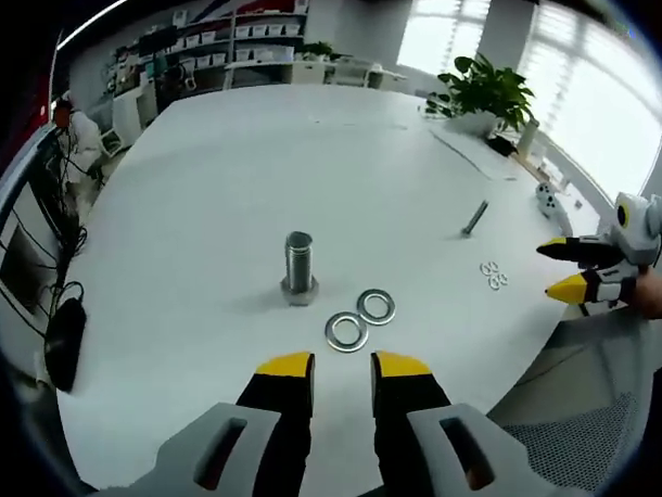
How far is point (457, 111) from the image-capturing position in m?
0.644

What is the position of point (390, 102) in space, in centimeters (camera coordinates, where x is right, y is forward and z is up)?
(23.4, 77.4, 59.3)

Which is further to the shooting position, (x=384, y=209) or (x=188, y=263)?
(x=384, y=209)

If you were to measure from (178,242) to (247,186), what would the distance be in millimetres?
122

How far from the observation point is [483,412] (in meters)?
0.134

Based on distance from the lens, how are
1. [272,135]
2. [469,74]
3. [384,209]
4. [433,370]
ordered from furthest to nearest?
[469,74]
[272,135]
[384,209]
[433,370]

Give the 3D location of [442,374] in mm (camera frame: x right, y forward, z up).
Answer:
(97, 162, -111)

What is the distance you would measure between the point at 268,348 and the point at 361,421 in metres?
0.093

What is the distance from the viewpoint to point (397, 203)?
305 mm

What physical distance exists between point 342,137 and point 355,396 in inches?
17.50

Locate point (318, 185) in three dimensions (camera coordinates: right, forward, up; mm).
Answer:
(-17, 309, 88)

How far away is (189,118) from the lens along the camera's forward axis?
48.4 centimetres

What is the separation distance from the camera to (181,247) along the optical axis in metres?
0.215

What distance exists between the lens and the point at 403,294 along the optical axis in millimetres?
213

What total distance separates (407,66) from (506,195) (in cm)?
391.2

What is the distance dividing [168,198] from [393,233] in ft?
1.025

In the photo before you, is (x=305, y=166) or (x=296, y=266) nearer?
(x=296, y=266)

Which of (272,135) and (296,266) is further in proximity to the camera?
(272,135)

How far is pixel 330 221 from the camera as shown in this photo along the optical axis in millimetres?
265

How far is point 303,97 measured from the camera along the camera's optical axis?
25.76 inches

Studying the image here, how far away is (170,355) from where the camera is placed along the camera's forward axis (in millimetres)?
145

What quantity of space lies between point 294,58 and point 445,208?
332.4cm

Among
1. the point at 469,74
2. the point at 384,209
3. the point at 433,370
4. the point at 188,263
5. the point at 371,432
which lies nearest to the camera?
the point at 371,432
